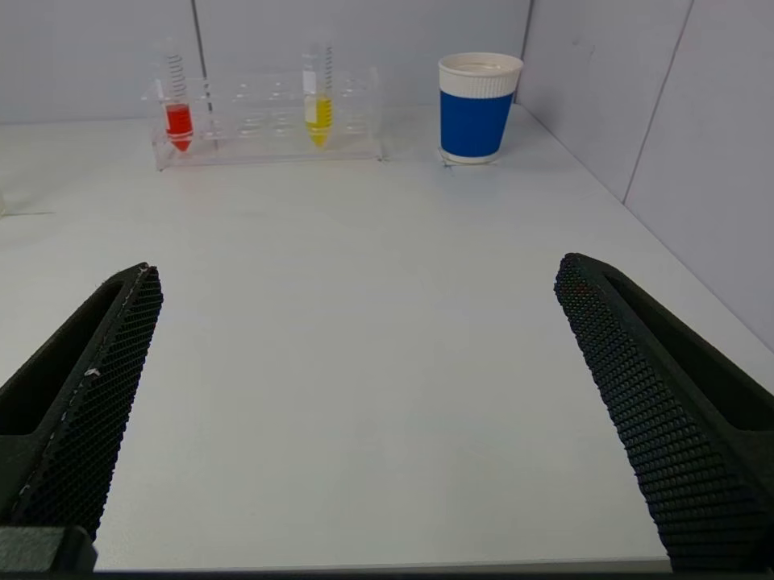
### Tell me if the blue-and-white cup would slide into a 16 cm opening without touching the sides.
Yes.

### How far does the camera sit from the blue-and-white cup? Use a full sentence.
The scene depth at the blue-and-white cup is 50.1 cm.

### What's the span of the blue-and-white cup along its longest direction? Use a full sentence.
A ruler laid along the blue-and-white cup would read about 11.0 cm.

